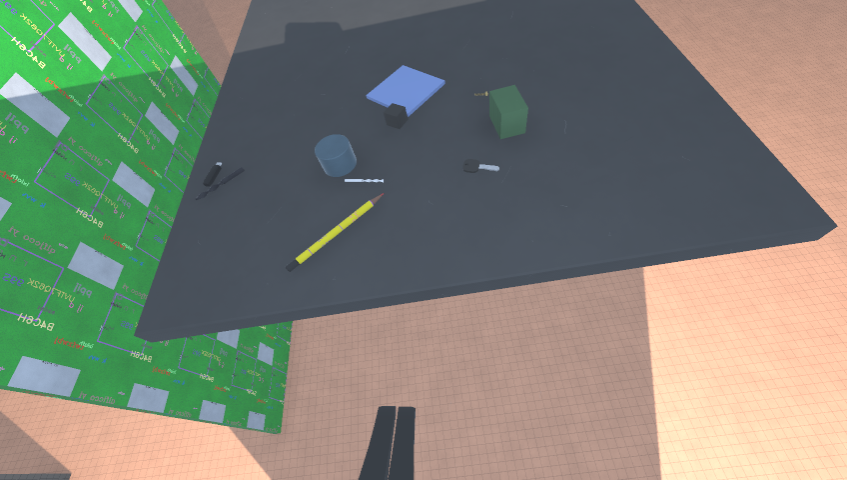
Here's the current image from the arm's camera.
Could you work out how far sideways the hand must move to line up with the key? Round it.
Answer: right by 7 cm
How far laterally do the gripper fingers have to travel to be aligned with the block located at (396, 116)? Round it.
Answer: left by 4 cm
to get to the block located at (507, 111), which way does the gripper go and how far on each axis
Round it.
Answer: right by 11 cm; up by 15 cm; forward by 36 cm
